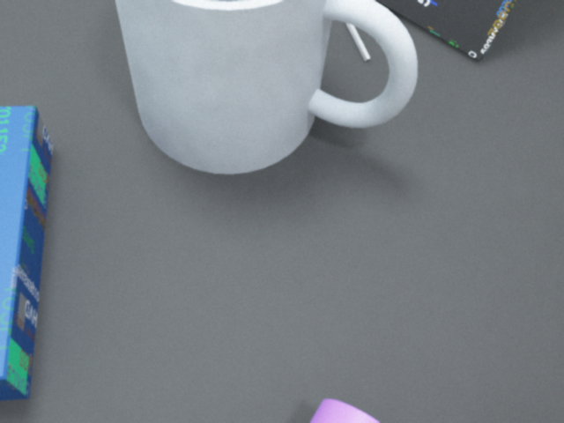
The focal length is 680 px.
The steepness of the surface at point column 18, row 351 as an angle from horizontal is 90°.
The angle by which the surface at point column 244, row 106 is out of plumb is 0°.
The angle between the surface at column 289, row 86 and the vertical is 0°.
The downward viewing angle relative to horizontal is 62°.
